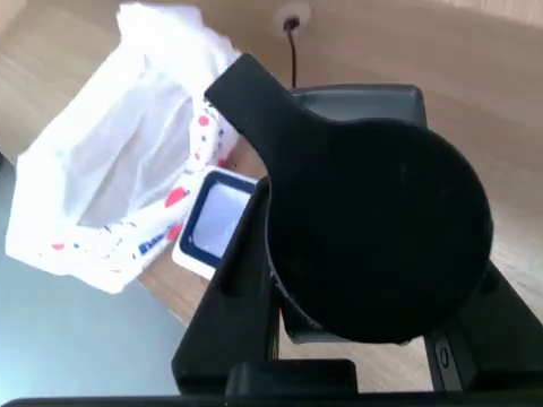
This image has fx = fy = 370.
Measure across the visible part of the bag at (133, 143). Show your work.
Real span ≈ 31.0 cm
Endpoints: (47, 270), (210, 31)
Span in the image = √((210 − 47)² + (270 − 31)²) = 289 px
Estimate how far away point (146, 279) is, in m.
0.431
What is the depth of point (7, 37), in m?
0.733
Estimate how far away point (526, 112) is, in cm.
36.6
